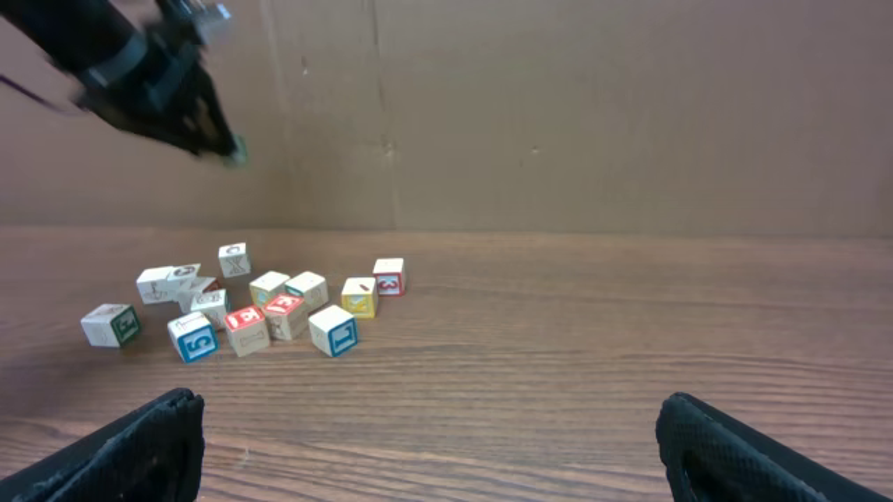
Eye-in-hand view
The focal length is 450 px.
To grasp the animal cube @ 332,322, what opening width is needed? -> 0.043 meters
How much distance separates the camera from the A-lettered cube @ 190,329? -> 0.399 meters
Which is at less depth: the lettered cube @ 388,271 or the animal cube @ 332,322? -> the animal cube
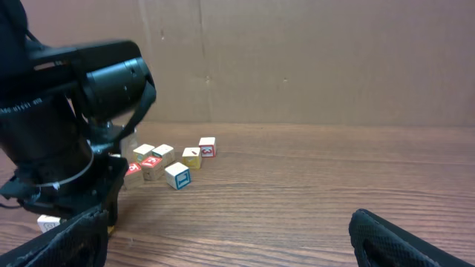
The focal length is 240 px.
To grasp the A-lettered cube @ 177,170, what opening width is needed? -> 0.040 meters
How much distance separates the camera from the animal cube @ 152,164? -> 0.425 meters
